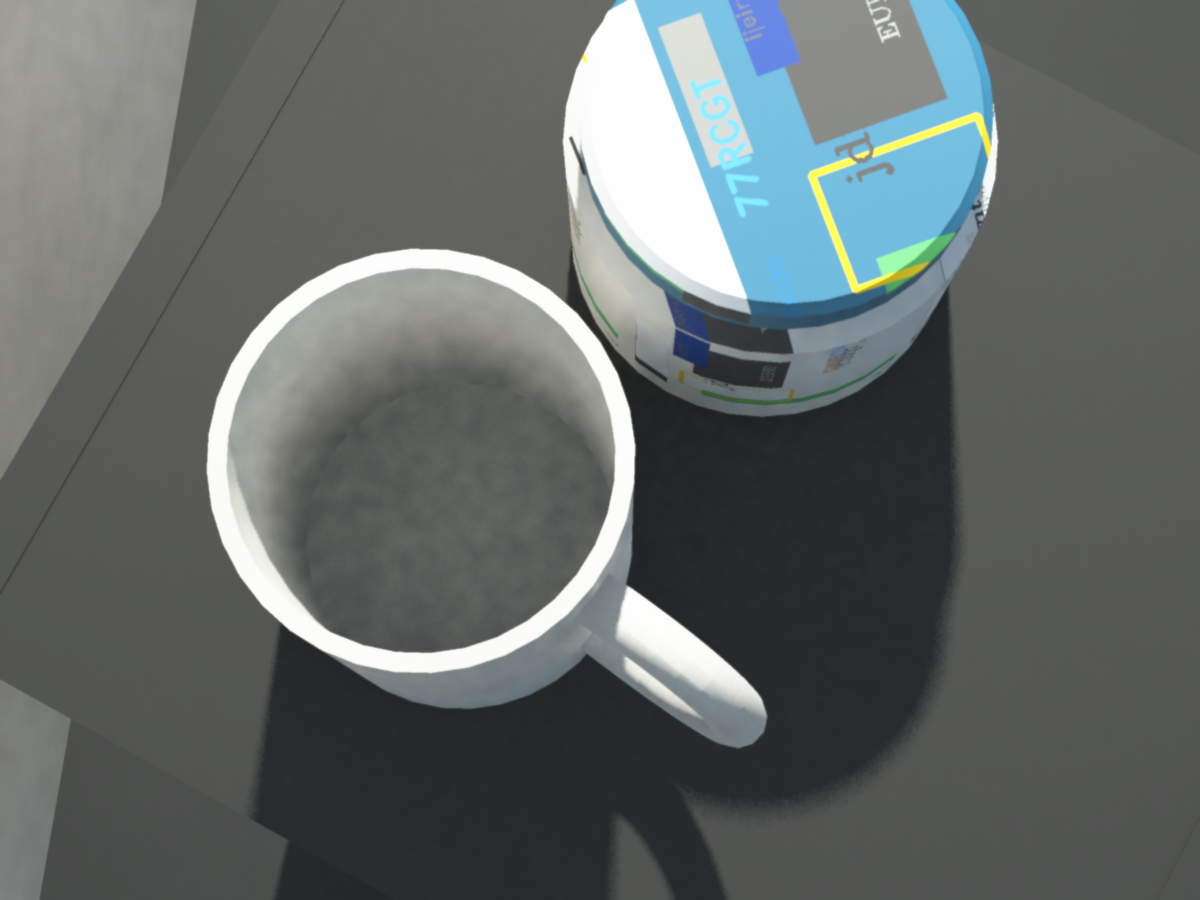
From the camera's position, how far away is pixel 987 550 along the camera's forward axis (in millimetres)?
538

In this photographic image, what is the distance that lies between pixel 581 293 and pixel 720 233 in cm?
9.9

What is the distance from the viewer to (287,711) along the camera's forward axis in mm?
535

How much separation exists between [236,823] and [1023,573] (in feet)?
2.421

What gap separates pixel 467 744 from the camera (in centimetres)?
53.3

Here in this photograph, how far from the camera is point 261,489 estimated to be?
46.8 centimetres

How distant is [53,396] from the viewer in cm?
54.4

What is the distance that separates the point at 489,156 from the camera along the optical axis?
0.551m

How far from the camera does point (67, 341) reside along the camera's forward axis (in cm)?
111.0

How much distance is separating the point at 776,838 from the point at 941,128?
15.5 cm

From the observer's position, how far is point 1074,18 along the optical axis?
1268mm

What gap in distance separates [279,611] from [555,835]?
0.416 ft

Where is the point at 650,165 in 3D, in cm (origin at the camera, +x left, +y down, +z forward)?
(-0.9, -4.9, 45.3)

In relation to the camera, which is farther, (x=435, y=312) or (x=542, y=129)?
(x=542, y=129)

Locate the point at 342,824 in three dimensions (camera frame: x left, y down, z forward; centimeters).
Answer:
(5.2, 7.5, 53.1)

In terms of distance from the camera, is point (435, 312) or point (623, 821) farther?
point (623, 821)

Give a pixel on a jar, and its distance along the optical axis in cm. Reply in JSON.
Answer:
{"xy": [775, 189], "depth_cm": 45.3}
